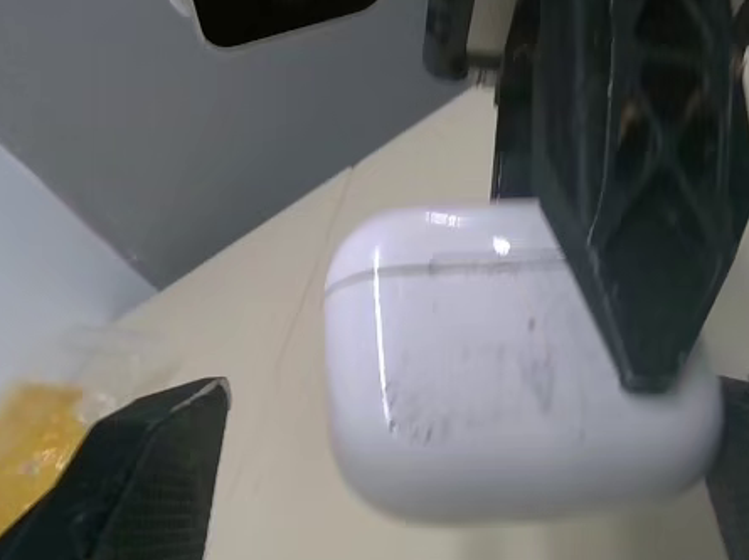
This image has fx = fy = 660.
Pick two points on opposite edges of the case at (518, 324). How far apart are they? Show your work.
Real size ~ 4.3 cm
Edge pixels: (510, 202), (533, 519)
Size in the image = sqrt((533 - 510)**2 + (519 - 202)**2) = 318 px
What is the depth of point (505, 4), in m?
0.122
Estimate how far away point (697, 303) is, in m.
0.075
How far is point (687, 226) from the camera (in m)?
0.076
